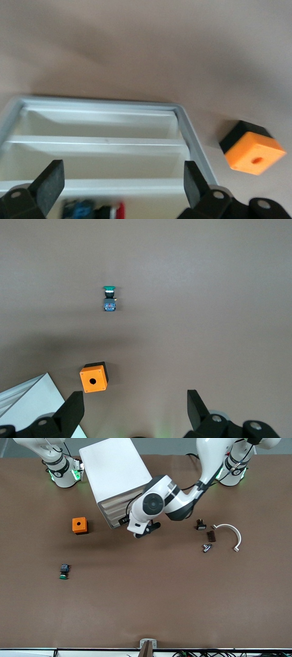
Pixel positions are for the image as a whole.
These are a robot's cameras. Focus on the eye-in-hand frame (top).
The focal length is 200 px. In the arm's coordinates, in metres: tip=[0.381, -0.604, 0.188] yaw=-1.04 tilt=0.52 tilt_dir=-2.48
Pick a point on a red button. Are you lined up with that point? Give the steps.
Red button: pixel (120, 211)
Going straight down, the gripper lands at: (120, 65)
Offset right in the image ≈ -0.011 m
Offset up in the image ≈ -0.126 m
Image right, in the arm's axes = (cos(yaw), sin(yaw)) = (cos(-1.04), sin(-1.04)) = (0.506, -0.862)
Image up, in the arm's axes = (-sin(yaw), cos(yaw)) = (0.862, 0.506)
Move = offset right × image right + offset up × image up = -0.011 × (0.506, -0.862) + (-0.126) × (0.862, 0.506) = (-0.114, -0.054) m
Target = tip + move = (0.381, -0.604) + (-0.114, -0.054) = (0.267, -0.658) m
Length of the move = √((-0.114)² + (-0.054)²) = 0.126 m
Lined up (within 0.02 m)? 0.126 ≥ 0.02, so no
